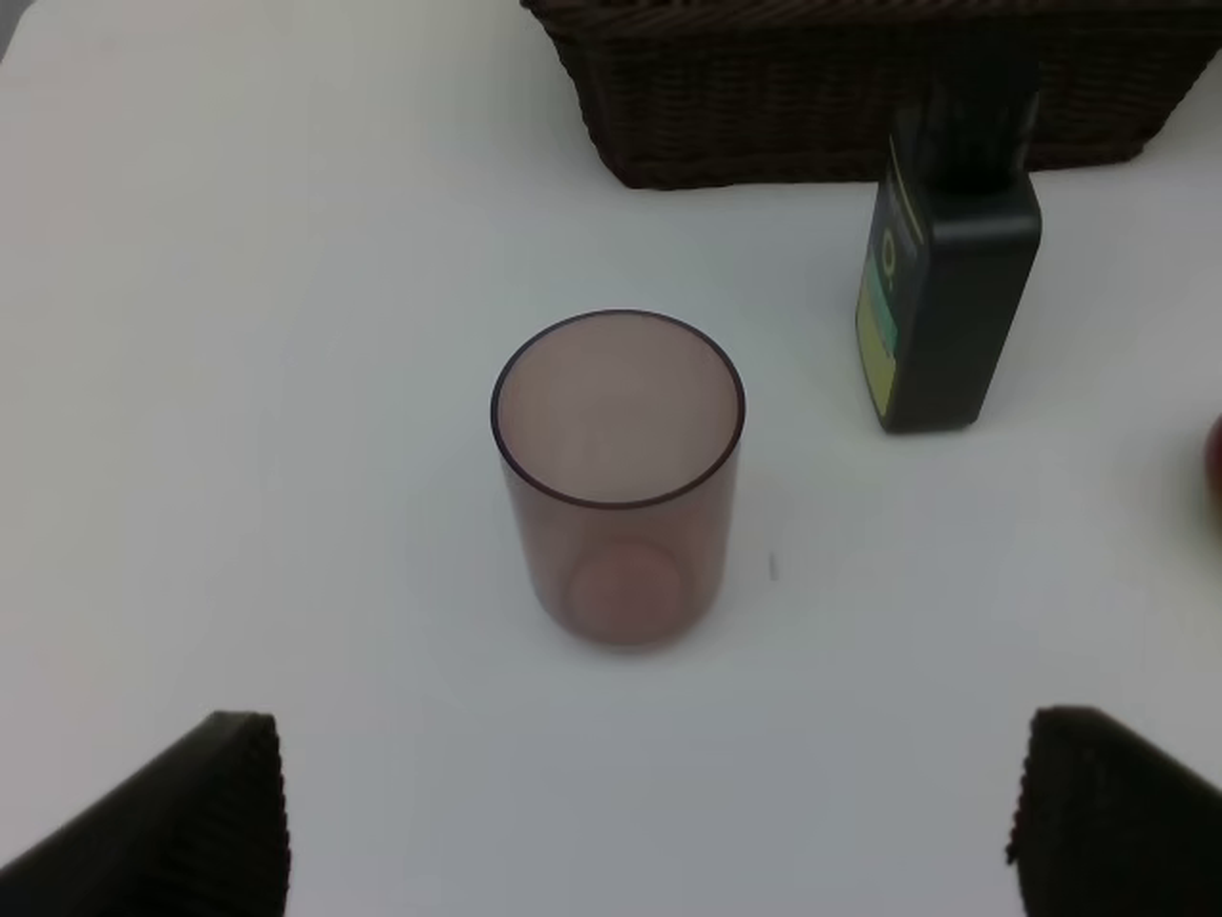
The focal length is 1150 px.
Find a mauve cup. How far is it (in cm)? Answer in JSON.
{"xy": [617, 405], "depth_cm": 36.2}
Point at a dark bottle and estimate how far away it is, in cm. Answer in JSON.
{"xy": [957, 228], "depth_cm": 35.6}
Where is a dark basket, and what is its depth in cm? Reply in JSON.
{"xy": [701, 94], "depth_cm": 47.4}
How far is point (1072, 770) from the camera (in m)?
0.11
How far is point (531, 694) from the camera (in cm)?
37.8
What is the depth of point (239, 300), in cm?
47.5
